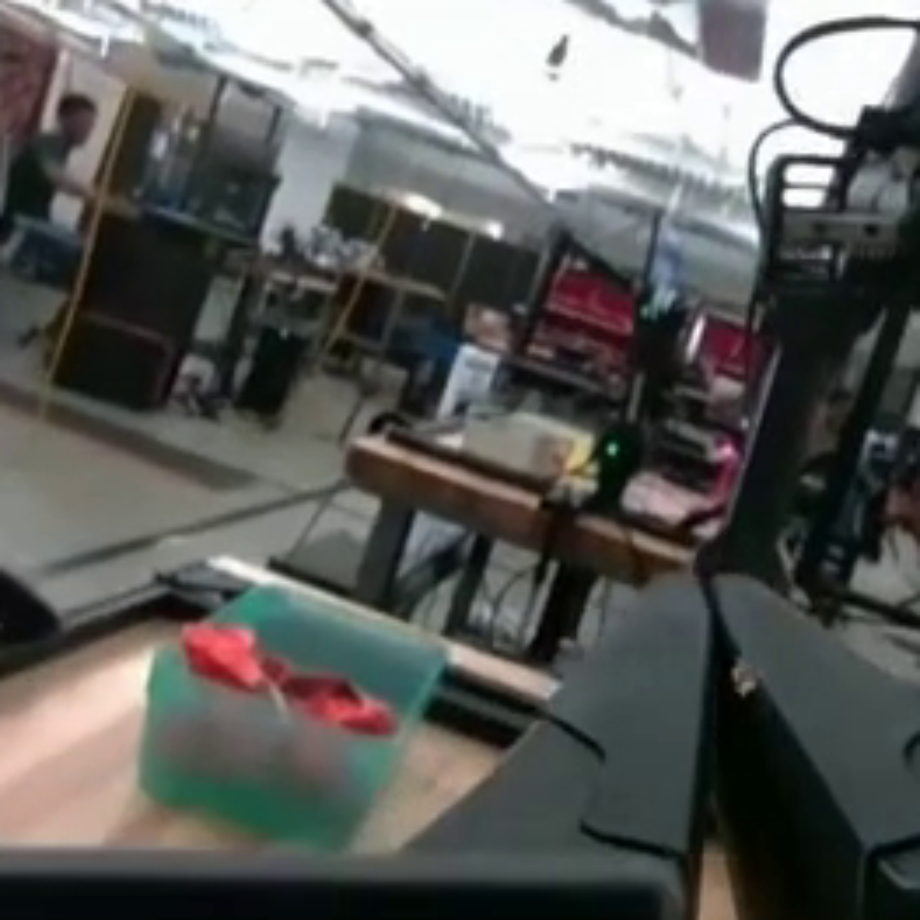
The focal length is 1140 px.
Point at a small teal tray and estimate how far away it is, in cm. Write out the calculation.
Location: (243, 760)
Opposite edges: (152, 673), (403, 751)
Apparent size = √((403 − 152)² + (751 − 673)²) = 263 px
True size ≈ 12.6 cm
Depth = focal length × true size / apparent size = 1140 × 12.6 / 263 = 54.6 cm
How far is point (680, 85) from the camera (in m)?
5.50
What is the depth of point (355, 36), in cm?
548.9
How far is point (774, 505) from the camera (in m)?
0.74
